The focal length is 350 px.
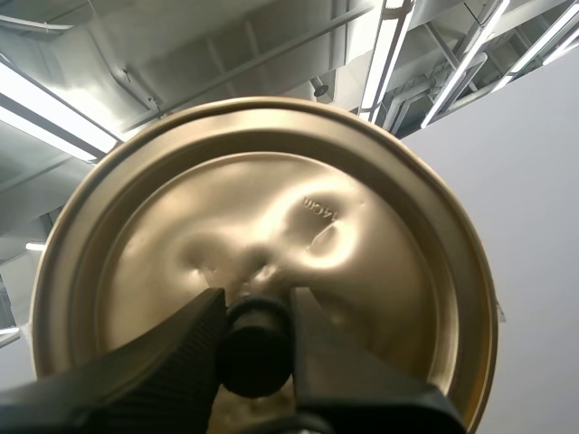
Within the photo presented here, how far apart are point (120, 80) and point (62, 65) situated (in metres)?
0.27

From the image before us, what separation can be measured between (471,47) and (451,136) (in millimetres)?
2508

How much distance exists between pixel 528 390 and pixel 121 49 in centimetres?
203.5

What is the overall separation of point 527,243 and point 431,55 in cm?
293.4

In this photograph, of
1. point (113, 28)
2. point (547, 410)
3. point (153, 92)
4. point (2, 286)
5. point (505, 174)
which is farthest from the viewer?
point (2, 286)

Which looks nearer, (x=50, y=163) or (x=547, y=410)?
(x=547, y=410)

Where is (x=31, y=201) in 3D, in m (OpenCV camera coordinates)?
(-1.852, -0.097, 2.434)

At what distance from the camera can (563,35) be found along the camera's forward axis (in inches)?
106.43

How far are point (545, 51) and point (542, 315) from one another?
3.38 metres

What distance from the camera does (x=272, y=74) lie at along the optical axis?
223.9 centimetres

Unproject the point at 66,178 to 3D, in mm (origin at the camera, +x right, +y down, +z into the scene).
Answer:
(-1564, -249, 2373)

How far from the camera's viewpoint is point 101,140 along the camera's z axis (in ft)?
4.11

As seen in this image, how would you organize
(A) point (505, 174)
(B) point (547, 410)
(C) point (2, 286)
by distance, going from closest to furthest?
1. (B) point (547, 410)
2. (A) point (505, 174)
3. (C) point (2, 286)

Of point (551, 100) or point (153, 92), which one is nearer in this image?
point (551, 100)

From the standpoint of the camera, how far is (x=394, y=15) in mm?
894

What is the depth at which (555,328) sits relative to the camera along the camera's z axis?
411mm

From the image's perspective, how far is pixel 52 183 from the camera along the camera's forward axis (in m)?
2.36

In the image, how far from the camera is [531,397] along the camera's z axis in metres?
0.40

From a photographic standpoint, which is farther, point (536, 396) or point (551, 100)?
point (551, 100)

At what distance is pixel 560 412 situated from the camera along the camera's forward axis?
395 mm

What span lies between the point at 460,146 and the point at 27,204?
287.6 cm

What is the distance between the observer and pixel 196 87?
2114 millimetres

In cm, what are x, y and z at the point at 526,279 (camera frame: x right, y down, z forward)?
(29.2, 8.2, 44.0)
